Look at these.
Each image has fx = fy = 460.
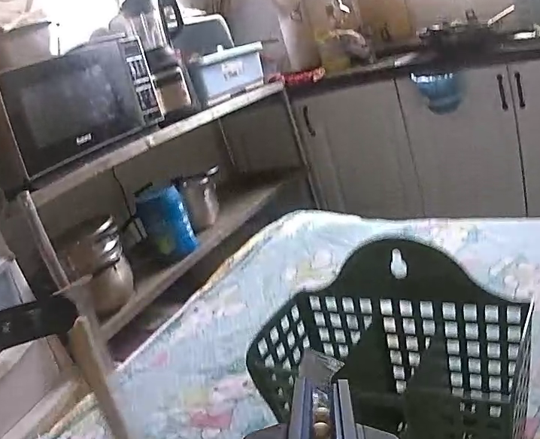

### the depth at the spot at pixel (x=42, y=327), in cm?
About 19.5cm

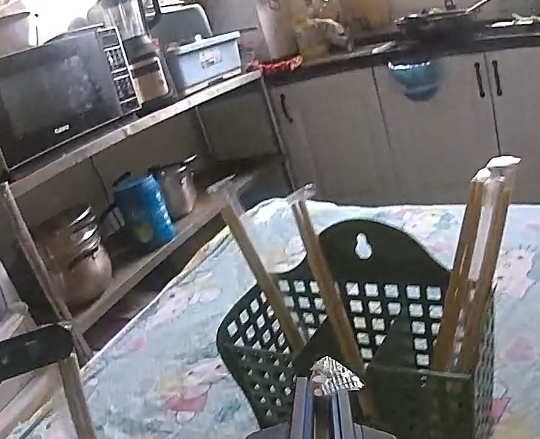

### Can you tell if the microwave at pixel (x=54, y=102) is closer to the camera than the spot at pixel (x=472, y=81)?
Yes

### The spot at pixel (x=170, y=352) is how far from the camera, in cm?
About 52.1cm

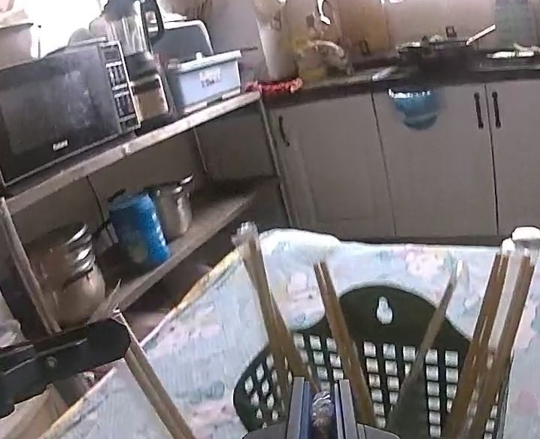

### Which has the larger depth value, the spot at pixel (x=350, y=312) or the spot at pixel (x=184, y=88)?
The spot at pixel (x=184, y=88)

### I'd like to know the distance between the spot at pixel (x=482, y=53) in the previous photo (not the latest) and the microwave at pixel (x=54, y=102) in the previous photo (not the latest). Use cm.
About 133.0cm

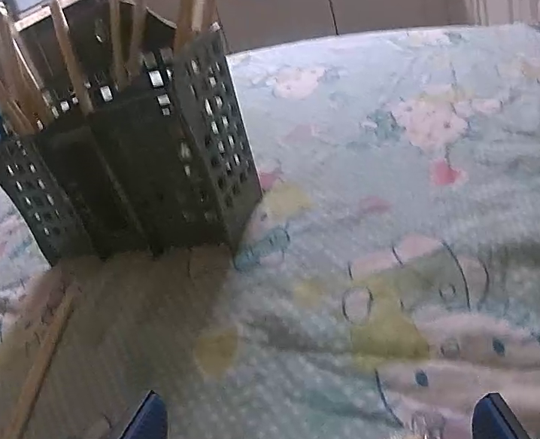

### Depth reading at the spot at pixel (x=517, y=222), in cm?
About 22.8cm

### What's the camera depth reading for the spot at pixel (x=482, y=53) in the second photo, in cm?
About 140.3cm

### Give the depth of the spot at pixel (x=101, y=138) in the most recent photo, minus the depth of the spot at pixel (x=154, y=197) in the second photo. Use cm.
-101.5cm

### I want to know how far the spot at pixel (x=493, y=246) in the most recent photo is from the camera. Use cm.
About 21.9cm

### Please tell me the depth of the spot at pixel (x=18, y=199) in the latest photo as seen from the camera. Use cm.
About 31.4cm

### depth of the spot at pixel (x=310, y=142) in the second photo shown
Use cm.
About 186.7cm

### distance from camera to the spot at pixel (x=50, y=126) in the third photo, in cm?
About 100.7cm

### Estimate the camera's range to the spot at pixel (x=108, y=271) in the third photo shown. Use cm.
About 132.1cm

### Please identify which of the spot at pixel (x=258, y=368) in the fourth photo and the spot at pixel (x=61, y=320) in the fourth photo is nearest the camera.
The spot at pixel (x=258, y=368) in the fourth photo

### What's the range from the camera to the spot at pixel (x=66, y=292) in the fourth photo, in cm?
About 30.3cm

